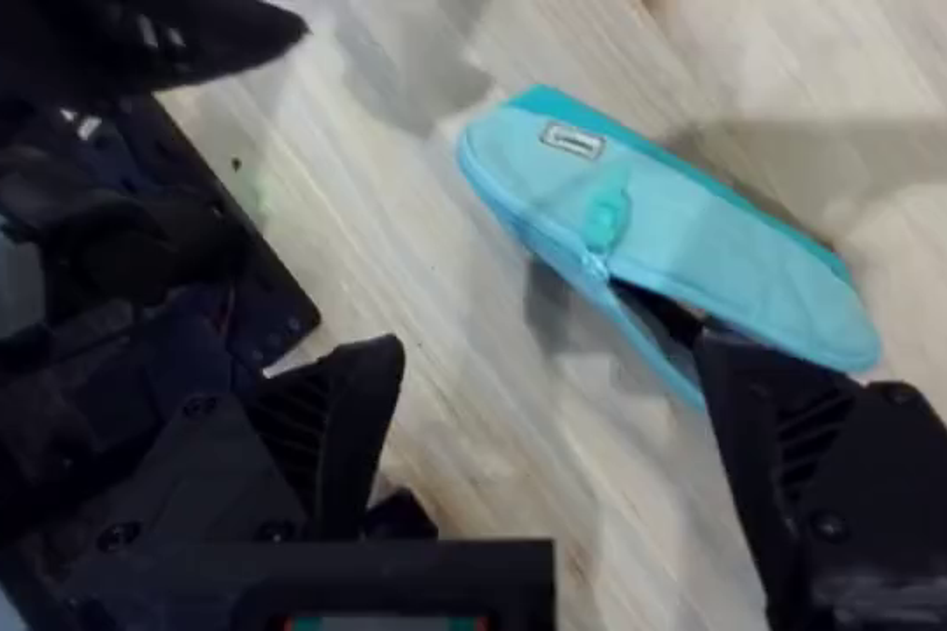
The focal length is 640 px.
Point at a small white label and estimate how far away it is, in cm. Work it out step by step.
Location: (562, 137)
Opposite edges: (543, 131), (601, 150)
Size in the image = sqrt((601 - 543)^2 + (150 - 131)^2) = 61 px
Real size: about 3.3 cm
Distance = focal length * real size / size in the image = 640 * 3.3 / 61 = 34.6 cm
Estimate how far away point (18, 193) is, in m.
0.312
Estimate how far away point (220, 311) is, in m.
0.456
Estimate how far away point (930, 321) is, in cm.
35.5
